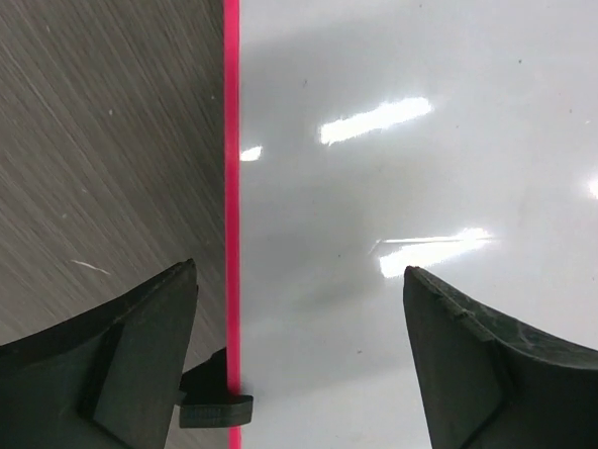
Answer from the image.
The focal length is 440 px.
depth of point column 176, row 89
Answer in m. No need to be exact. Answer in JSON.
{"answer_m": 0.22}

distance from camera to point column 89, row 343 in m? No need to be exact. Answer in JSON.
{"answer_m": 0.08}

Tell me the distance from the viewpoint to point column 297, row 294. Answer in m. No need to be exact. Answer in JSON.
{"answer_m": 0.19}

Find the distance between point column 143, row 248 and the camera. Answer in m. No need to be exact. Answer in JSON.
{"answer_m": 0.28}

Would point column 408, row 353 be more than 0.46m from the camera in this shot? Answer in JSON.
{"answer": false}

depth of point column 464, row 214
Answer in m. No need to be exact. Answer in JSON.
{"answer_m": 0.18}

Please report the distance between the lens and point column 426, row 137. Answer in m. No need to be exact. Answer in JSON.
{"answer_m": 0.17}

